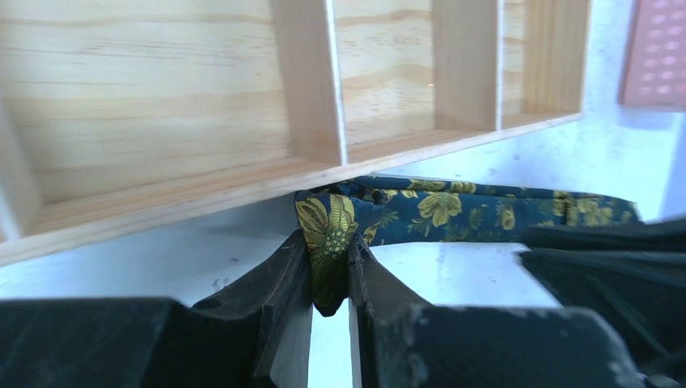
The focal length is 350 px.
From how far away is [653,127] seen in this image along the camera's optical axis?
0.497m

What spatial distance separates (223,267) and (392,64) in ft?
0.494

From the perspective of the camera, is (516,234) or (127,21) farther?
(516,234)

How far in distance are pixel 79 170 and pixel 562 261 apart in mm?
242

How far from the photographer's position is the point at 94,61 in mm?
131

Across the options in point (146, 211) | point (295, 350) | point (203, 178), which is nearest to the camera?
point (295, 350)

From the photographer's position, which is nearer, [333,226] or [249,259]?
[333,226]

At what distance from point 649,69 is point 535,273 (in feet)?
1.129

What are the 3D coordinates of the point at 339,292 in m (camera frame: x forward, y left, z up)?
(0.131, 0.001, -0.035)

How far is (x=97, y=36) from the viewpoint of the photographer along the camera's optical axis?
13.0 centimetres

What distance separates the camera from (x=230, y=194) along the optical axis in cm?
12.2

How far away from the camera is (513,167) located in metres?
0.311

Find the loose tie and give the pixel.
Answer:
[453,206]

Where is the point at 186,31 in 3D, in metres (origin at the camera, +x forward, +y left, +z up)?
(0.146, 0.065, 0.070)

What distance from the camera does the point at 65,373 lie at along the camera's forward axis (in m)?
0.030

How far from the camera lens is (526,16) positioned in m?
0.275

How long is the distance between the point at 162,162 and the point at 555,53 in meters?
0.284

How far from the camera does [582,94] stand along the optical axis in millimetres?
256
